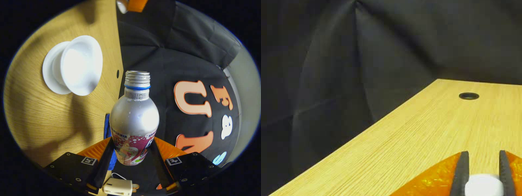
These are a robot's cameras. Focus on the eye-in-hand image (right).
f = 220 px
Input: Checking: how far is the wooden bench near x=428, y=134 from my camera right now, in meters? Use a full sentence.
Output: In this image, the depth of the wooden bench near x=428, y=134 is roughly 0.393 m.
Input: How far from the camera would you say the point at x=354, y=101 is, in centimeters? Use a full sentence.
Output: The point at x=354, y=101 sits 77.9 cm from the camera.
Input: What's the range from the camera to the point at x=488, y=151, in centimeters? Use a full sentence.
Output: The camera is separated from the point at x=488, y=151 by 30.7 cm.
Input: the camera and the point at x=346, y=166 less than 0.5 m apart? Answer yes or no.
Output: Yes.
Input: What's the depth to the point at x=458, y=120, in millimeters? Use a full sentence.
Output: Relative to the camera, the point at x=458, y=120 sits at a depth of 433 mm.
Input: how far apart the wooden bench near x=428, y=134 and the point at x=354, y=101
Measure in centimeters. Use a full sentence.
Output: Taking depth into account, the wooden bench near x=428, y=134 and the point at x=354, y=101 are 43.9 cm apart.
